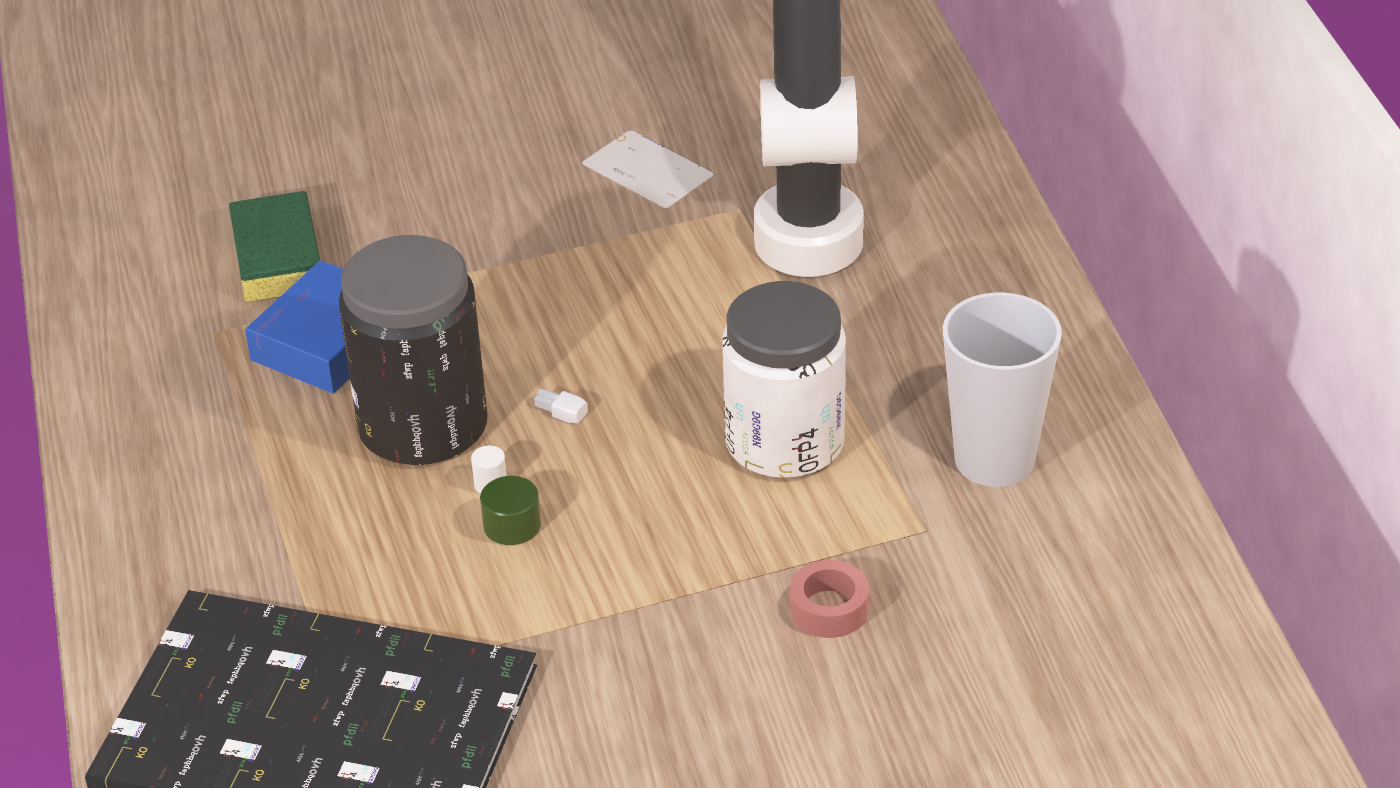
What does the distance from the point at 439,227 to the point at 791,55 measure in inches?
12.20

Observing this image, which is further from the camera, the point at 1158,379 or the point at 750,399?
the point at 1158,379

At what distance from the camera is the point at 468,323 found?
1798mm

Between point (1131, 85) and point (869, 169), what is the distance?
28.1 cm

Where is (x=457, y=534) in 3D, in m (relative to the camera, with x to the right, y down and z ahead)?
(-0.155, 0.090, 1.803)

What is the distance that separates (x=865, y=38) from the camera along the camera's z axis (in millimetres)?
2205

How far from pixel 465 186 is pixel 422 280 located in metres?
0.303

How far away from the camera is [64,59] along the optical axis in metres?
2.214

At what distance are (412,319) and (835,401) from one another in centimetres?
27.5

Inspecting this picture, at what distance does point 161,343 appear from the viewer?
1953 millimetres

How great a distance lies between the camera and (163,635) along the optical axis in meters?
1.729

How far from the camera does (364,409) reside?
72.08 inches

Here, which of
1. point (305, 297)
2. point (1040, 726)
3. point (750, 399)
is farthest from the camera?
point (305, 297)

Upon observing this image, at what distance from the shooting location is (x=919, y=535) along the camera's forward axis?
179.1 centimetres

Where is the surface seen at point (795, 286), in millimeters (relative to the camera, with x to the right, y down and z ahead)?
(61, -69, 1806)

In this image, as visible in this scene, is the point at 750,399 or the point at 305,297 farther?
the point at 305,297

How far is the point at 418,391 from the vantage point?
5.913ft
